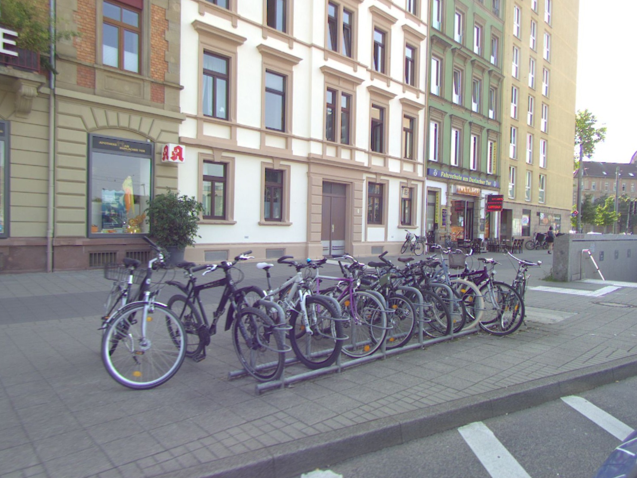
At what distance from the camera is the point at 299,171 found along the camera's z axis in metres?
16.7

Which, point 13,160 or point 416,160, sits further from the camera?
point 416,160

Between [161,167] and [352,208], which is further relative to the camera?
[352,208]

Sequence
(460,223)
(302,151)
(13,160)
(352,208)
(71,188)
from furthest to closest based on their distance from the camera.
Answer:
1. (460,223)
2. (352,208)
3. (302,151)
4. (71,188)
5. (13,160)

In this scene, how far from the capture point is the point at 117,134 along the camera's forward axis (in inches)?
458

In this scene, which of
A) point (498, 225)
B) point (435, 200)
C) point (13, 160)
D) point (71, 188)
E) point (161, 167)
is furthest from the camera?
point (498, 225)

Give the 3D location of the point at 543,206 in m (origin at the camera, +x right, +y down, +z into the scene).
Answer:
(17.67, -2.45, 35.09)

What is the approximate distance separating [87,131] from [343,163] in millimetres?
10046

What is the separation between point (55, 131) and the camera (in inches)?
411

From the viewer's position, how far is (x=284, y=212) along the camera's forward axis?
16.3m

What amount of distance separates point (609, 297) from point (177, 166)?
11.6 m

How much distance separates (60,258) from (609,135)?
61966mm

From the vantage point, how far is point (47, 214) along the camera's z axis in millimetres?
10408

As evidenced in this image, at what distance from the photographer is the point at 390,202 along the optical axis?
20952mm

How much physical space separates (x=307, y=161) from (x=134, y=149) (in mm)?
6947

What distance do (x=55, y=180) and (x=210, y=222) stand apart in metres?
4.75

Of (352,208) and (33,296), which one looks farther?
(352,208)

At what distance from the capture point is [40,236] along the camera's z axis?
10.3m

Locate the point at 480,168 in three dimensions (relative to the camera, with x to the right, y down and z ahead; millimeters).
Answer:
(10052, -4269, 27518)

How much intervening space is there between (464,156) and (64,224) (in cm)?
2263

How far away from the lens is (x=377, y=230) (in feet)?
66.6

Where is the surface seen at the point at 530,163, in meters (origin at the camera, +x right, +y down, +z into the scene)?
(15.61, -5.34, 32.78)

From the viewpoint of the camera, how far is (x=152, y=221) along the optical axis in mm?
12387
